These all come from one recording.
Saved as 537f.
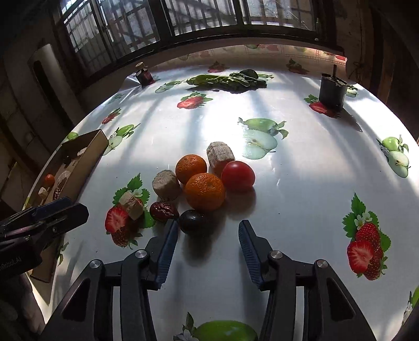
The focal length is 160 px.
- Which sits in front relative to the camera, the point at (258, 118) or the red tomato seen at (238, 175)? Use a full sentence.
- Between the red tomato seen at (238, 175) and the point at (258, 118), the nearer to the camera turns out to be the red tomato seen at (238, 175).
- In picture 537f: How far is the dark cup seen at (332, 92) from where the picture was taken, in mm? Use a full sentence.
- The photo places the dark cup seen at (332, 92) at a depth of 196mm.
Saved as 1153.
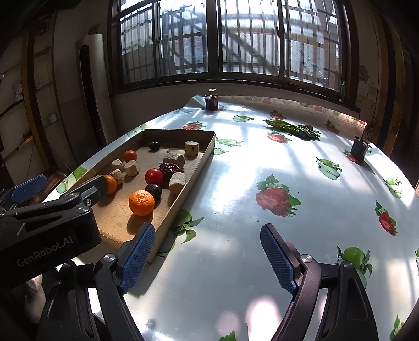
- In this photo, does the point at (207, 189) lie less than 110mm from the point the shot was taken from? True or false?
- false
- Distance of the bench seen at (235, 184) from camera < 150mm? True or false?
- false
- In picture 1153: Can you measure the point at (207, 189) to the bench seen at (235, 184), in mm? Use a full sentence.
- The estimated distance from the bench seen at (235, 184) to the point at (207, 189) is 48mm.
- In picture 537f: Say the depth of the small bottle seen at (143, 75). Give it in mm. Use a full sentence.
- The small bottle seen at (143, 75) lies at roughly 492mm from the camera.
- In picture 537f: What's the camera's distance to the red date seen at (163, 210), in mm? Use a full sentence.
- The photo places the red date seen at (163, 210) at a depth of 141mm.
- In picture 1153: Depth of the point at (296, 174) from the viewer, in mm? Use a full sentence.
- By my estimate, the point at (296, 174) is 280mm from the camera.
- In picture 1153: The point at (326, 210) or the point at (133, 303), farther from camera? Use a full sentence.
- Comparing the point at (133, 303) and the point at (326, 210), the more distant object is the point at (326, 210).
